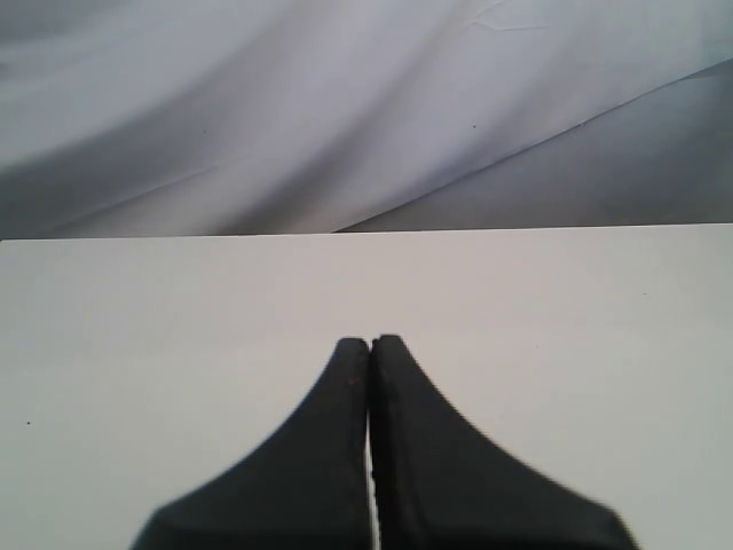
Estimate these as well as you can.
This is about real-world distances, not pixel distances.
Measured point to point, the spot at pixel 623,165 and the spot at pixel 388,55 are forty-four centimetres apart.
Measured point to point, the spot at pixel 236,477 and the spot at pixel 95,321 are fifty-four centimetres apart.
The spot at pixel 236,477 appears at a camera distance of seven centimetres.
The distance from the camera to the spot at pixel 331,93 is ninety centimetres.
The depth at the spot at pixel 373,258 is sixty-four centimetres.
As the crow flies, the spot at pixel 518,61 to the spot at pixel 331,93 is thirty centimetres.
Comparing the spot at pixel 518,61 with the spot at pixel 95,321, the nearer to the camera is the spot at pixel 95,321.
